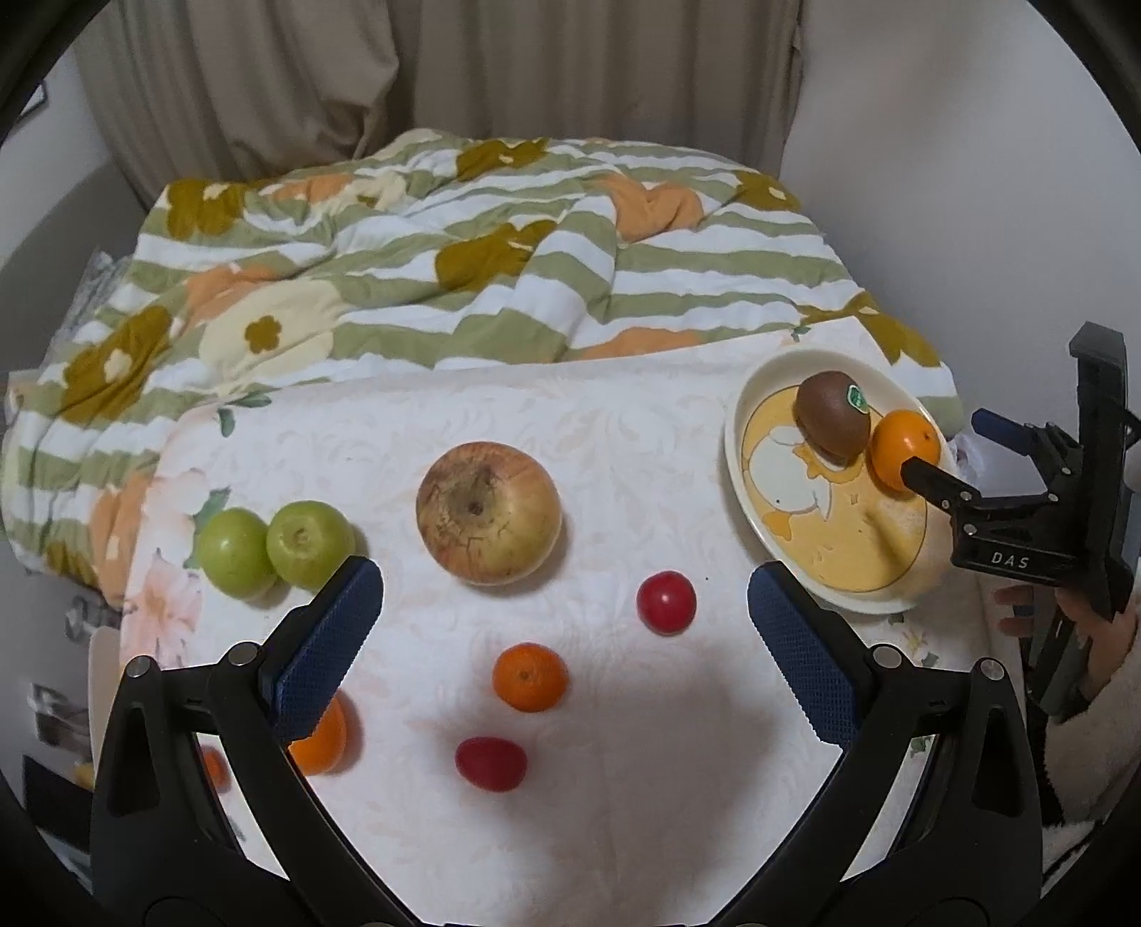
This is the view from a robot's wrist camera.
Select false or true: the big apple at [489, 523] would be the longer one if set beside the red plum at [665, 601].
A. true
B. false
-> A. true
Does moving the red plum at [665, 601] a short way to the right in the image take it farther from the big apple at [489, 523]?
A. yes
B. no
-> A. yes
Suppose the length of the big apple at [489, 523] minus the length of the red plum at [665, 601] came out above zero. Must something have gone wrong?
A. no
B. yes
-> A. no
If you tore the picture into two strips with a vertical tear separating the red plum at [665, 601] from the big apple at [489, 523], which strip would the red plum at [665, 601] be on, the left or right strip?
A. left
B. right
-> B. right
